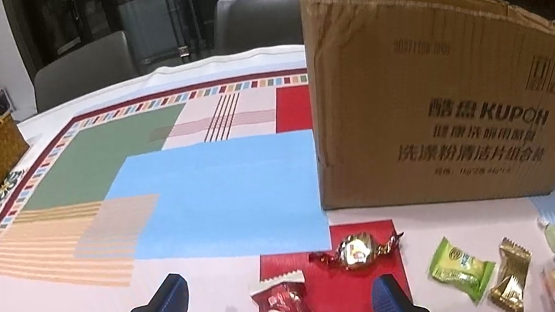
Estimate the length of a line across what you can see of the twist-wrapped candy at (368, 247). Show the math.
Physical size ~ 5.4 cm
Endpoints: (317, 260), (398, 241)
Size in pixels = sqrt((398 - 317)**2 + (260 - 241)**2) = 83 px
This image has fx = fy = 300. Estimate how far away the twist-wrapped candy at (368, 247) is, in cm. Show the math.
Depth = focal length * physical size / size in pixels = 300 * 5.4 / 83 = 19.5 cm
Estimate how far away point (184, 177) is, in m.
0.28
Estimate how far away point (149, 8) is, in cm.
113.0
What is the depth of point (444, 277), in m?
0.16
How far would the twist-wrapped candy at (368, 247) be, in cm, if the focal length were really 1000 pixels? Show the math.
Depth = focal length * physical size / size in pixels = 1000 * 5.4 / 83 = 65.1 cm
